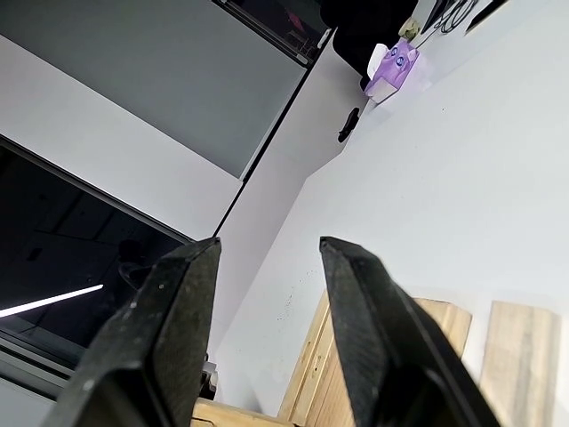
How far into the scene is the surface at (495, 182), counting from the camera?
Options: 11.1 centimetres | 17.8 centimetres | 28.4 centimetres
28.4 centimetres
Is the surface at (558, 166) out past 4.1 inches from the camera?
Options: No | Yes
Yes
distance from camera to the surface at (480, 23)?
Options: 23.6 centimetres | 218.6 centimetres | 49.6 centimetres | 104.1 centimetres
49.6 centimetres
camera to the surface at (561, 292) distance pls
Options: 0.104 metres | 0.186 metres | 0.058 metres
0.186 metres
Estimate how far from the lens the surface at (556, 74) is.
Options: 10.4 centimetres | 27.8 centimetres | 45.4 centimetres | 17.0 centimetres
27.8 centimetres
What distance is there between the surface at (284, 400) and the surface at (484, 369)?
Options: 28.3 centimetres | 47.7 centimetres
28.3 centimetres
